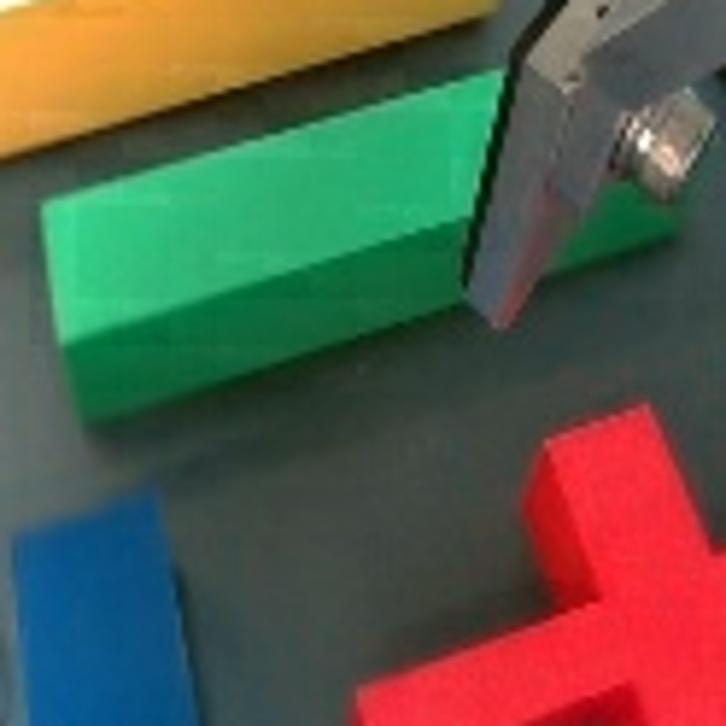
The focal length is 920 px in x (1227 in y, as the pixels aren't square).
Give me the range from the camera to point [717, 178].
0.326 m

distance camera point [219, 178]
0.263 m

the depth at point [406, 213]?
0.264 m

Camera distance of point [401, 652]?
0.254 m

